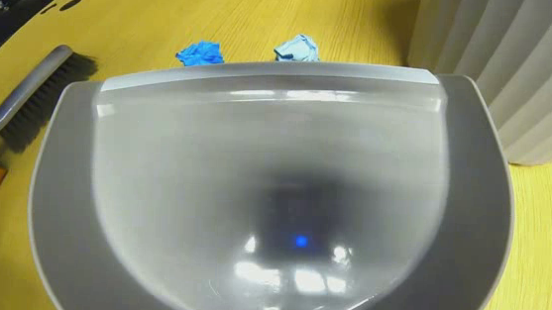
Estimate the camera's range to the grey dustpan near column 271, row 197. It's about 15.8 cm away.
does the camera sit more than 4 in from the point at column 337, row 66 Yes.
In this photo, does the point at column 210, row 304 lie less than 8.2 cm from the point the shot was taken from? No.
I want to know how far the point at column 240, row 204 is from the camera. About 15.7 cm.
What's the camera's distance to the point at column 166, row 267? The camera is 14.0 cm from the point at column 166, row 267.
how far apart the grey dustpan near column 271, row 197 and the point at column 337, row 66 9.8 cm or so.
